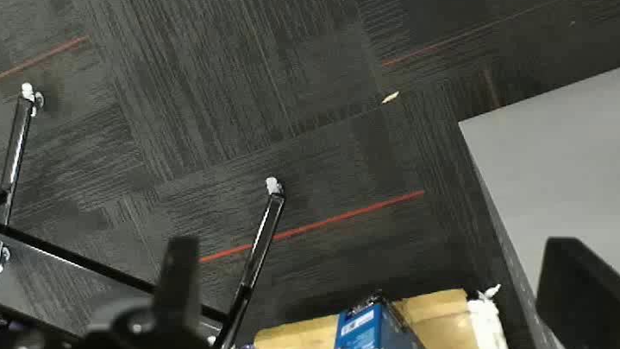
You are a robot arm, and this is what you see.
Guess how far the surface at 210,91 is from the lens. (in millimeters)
1432 millimeters

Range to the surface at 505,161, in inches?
41.3 inches

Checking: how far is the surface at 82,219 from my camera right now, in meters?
1.571 meters

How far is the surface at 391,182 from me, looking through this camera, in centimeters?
144.8 centimeters

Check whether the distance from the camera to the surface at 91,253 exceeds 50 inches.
yes

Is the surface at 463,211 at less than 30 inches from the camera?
no

